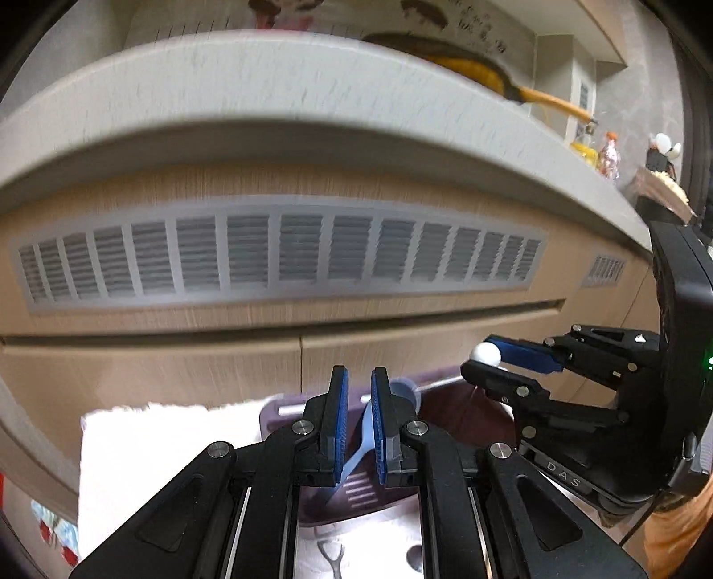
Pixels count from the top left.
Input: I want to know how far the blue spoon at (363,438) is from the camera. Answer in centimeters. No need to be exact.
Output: Maybe 19 centimeters.
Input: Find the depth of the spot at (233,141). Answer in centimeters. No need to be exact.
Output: Its depth is about 14 centimeters.
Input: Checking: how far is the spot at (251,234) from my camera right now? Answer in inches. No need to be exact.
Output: That's 7 inches.
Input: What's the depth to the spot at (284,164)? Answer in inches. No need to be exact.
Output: Roughly 6 inches.
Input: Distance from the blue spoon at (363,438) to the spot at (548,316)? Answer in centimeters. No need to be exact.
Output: I'd say 38 centimeters.
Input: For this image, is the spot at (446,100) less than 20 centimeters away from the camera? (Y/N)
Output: Y.
